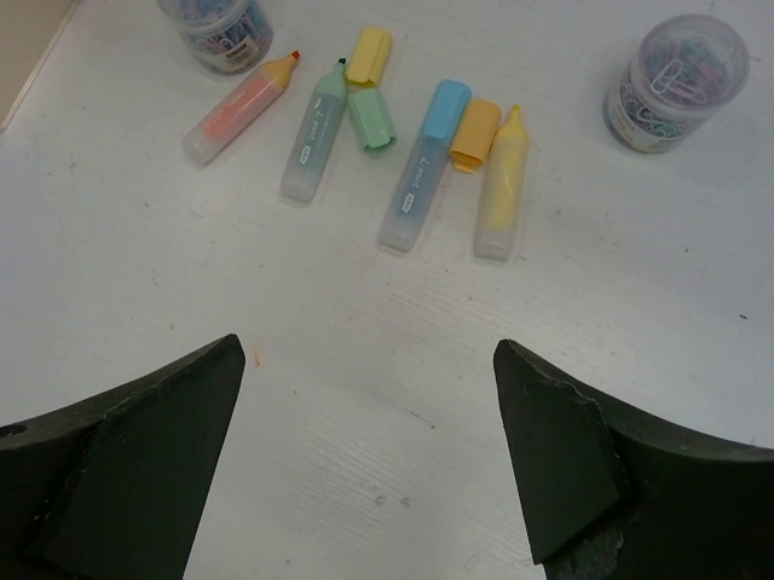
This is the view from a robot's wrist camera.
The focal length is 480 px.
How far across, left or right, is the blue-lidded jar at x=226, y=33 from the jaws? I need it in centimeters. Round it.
Left: 10 cm
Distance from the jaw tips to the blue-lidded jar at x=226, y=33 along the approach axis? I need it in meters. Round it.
0.24 m
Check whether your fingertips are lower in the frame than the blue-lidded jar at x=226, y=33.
Yes
